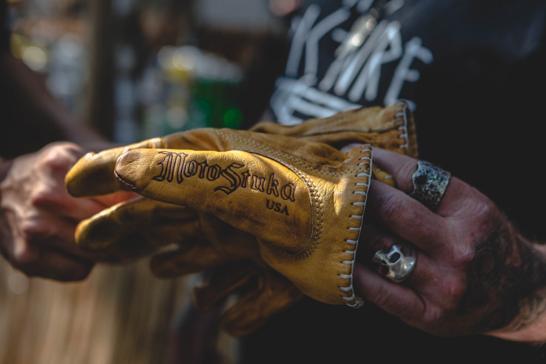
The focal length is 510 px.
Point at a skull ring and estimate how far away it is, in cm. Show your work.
Position in the image: (396, 262)
Edges: (373, 262), (416, 259)
Span in pixels = sqrt((416 - 373)^2 + (262 - 259)^2) = 43 px
True span ≈ 2.4 cm
Depth = focal length * true span / span in pixels = 510 * 2.4 / 43 = 28.5 cm
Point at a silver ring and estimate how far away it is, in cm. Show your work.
Position in the image: (429, 184)
Edges: (429, 162), (429, 208)
Span in pixels = 208 - 162 = 46 px
True span ≈ 2.7 cm
Depth = focal length * true span / span in pixels = 510 * 2.7 / 46 = 29.9 cm
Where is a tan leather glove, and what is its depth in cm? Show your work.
Position in the image: (187, 226)
Edges: (88, 248), (413, 144)
Span in pixels = sqrt((413 - 88)^2 + (248 - 144)^2) = 341 px
True span ≈ 22.0 cm
Depth = focal length * true span / span in pixels = 510 * 22.0 / 341 = 32.9 cm
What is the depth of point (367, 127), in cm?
32.9
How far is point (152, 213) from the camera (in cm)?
31.3
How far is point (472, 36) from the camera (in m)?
0.341
